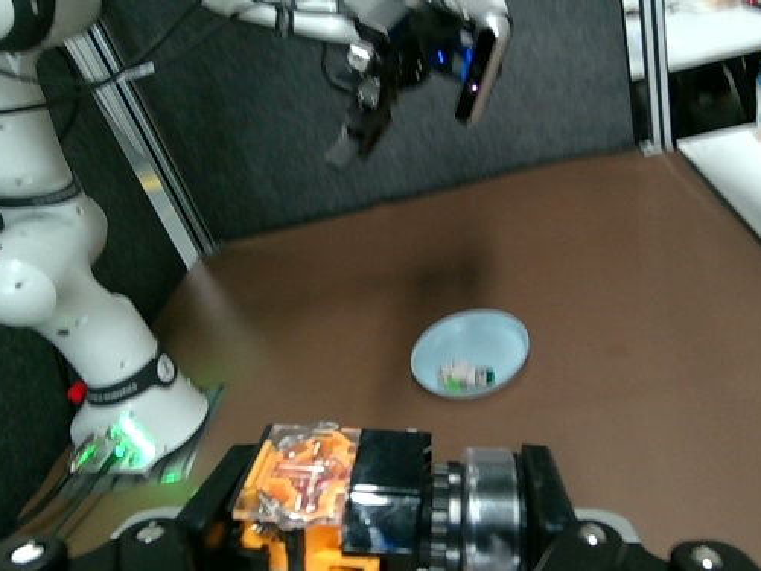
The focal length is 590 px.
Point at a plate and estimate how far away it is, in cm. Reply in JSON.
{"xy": [471, 354], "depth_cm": 90.5}
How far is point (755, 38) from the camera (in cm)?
195.5
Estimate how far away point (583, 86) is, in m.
1.369
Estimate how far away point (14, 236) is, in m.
0.725
